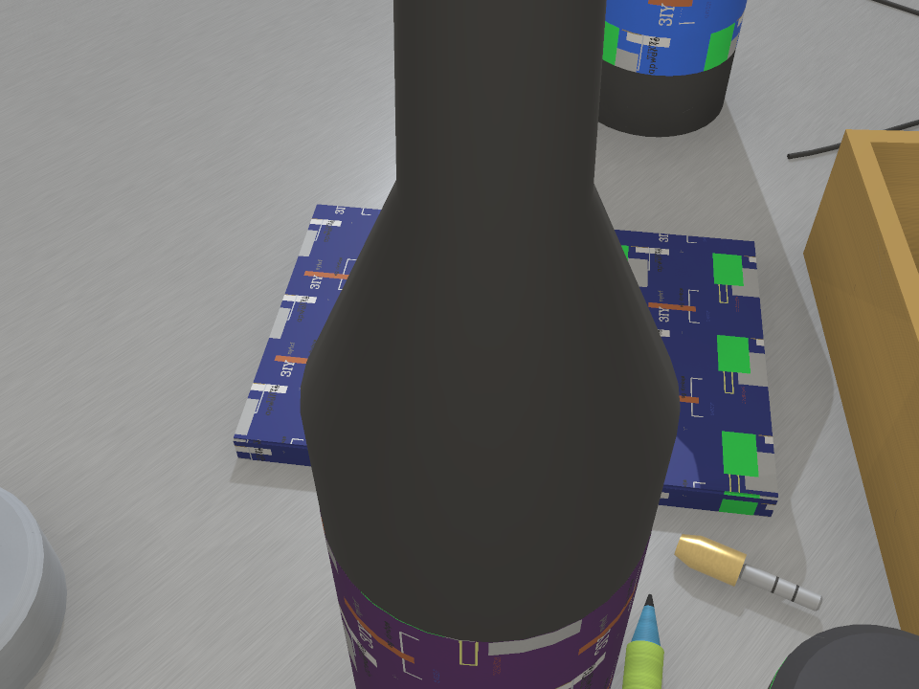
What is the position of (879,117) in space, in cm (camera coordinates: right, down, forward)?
(24.3, -13.2, 57.3)

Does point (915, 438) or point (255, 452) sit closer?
point (915, 438)

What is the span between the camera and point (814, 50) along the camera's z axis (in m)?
0.621

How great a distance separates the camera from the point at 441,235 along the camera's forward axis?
0.151 metres

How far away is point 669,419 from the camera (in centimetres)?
18.7

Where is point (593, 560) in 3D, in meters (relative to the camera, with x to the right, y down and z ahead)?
(0.025, 0.041, 0.186)

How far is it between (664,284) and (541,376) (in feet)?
1.035

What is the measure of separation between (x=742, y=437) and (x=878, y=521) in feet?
0.196

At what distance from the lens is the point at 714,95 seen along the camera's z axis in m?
0.555

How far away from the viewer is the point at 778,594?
36.4 centimetres

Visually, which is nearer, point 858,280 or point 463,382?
point 463,382

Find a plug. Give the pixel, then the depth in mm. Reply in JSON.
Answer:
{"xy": [733, 567], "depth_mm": 365}

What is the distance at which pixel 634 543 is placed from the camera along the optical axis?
0.646ft

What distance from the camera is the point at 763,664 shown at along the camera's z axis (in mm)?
353

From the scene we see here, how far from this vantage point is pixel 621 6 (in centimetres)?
51.3

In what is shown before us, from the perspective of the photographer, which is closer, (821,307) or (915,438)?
(915,438)

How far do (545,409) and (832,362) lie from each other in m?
0.323

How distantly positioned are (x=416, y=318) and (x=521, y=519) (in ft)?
0.133
